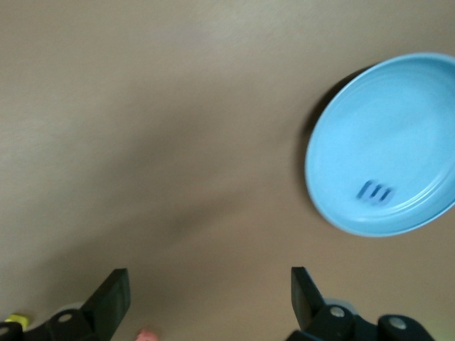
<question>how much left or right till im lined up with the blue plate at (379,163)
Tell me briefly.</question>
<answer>Something like 183 millimetres to the right.</answer>
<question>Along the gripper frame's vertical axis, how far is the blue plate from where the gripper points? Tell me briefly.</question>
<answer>Target offset 52 millimetres up.</answer>
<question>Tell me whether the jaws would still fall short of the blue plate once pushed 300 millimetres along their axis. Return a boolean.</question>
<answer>false</answer>
